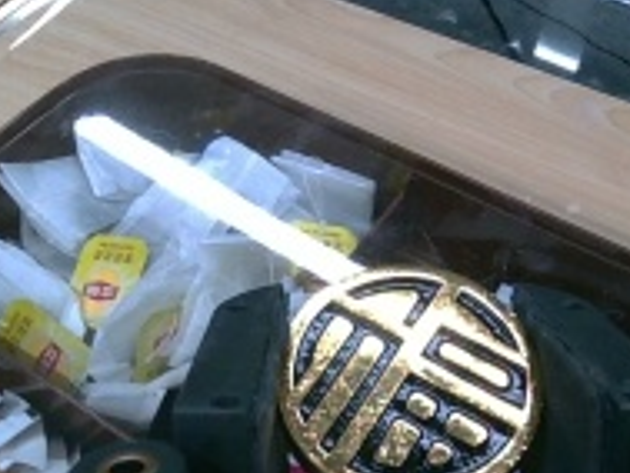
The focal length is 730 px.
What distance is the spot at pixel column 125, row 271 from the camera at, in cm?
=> That's 23.5 centimetres.
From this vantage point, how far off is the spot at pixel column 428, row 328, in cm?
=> I'd estimate 9.4 centimetres.
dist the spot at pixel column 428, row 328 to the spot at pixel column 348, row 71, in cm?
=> My estimate is 29.4 centimetres.
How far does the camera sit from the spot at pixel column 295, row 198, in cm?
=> Its depth is about 25.7 centimetres.
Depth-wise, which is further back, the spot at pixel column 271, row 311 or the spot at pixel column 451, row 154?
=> Probably the spot at pixel column 451, row 154.
